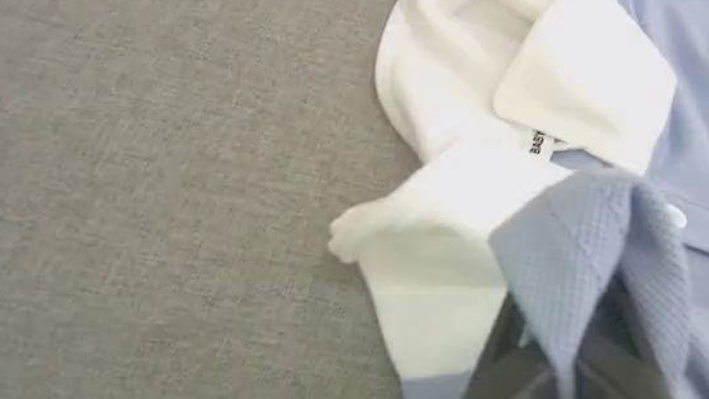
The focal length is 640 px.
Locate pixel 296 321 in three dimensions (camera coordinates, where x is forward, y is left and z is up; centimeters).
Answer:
(20.0, 1.6, -3.7)

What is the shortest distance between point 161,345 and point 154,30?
120 mm

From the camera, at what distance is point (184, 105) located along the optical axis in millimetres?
238

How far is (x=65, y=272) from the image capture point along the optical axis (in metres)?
0.20

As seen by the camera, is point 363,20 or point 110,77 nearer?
point 110,77

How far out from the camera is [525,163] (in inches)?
8.43

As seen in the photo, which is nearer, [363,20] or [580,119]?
[580,119]

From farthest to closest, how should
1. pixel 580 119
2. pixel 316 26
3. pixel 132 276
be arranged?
pixel 316 26
pixel 580 119
pixel 132 276

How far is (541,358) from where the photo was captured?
76mm

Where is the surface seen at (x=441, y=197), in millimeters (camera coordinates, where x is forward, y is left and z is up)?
(192, -26, 1)

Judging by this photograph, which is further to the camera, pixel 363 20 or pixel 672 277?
pixel 363 20

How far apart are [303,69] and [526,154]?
0.09 meters

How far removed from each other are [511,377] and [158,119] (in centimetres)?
18.6

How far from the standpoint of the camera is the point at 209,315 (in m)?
0.20

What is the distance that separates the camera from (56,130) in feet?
0.75

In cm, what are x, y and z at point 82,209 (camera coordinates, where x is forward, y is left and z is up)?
(21.5, 7.8, -0.3)

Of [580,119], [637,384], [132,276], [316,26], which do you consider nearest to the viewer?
[637,384]

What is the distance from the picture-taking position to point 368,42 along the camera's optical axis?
0.863 feet

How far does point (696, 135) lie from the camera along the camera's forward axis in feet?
0.80

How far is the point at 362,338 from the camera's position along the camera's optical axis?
0.650 ft

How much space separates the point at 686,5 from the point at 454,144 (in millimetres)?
170

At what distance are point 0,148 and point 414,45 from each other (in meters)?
0.14

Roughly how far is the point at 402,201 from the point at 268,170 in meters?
0.05
